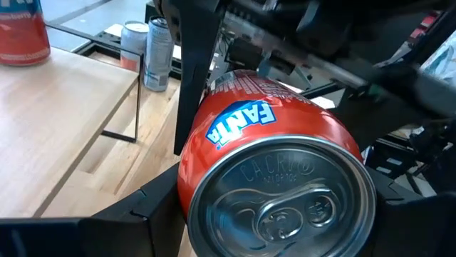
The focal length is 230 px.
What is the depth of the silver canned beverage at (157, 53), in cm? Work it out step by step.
Actual span ≈ 5.4 cm
Edges: (146, 53), (171, 55)
Span in the image = √((171 - 146)² + (55 - 53)²) = 25 px
Depth = focal length · actual span / span in the image = 230 · 5.4 / 25 = 49.7 cm
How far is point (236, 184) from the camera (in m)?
0.067
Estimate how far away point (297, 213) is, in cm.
6.9
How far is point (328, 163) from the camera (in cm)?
6.6
